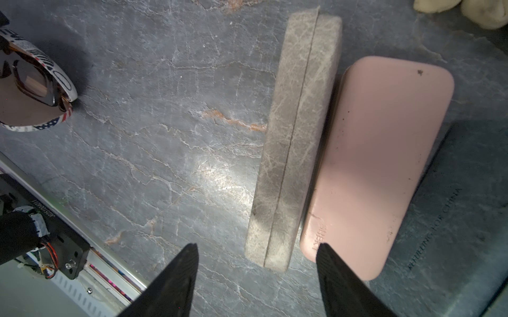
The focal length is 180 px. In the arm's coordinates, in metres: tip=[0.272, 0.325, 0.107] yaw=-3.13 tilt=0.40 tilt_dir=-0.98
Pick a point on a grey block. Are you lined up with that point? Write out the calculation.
Grey block: at (325, 50)
Where the gripper would land: (264, 228)
Error right in the image ≈ 0.032 m
Error up in the image ≈ 0.104 m
Image right, in the arm's axes = (cos(yaw), sin(yaw)) = (cos(-3.13), sin(-3.13)) = (-1.000, -0.012)
Image up, in the arm's axes = (-sin(yaw), cos(yaw)) = (0.012, -1.000)
Move = error right · image right + error up · image up = 0.032 · (-1.000, -0.012) + 0.104 · (0.012, -1.000) = (-0.031, -0.104) m
Goal = tip + move = (0.272, 0.325) + (-0.031, -0.104) = (0.241, 0.221) m
Length of the move = √((-0.031)² + (-0.104)²) = 0.109 m
Lined up (within 0.02 m)? 0.109 ≥ 0.02, so no
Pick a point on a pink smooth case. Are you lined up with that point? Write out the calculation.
Pink smooth case: at (395, 94)
Where the gripper would land: (264, 228)
Error right in the image ≈ 0.084 m
Error up in the image ≈ 0.086 m
Image right, in the arm's axes = (cos(yaw), sin(yaw)) = (cos(-3.13), sin(-3.13)) = (-1.000, -0.012)
Image up, in the arm's axes = (-sin(yaw), cos(yaw)) = (0.012, -1.000)
Move = error right · image right + error up · image up = 0.084 · (-1.000, -0.012) + 0.086 · (0.012, -1.000) = (-0.083, -0.087) m
Goal = tip + move = (0.272, 0.325) + (-0.083, -0.087) = (0.189, 0.238) m
Length of the move = √((-0.083)² + (-0.087)²) = 0.120 m
Lined up (within 0.02 m)? 0.120 ≥ 0.02, so no
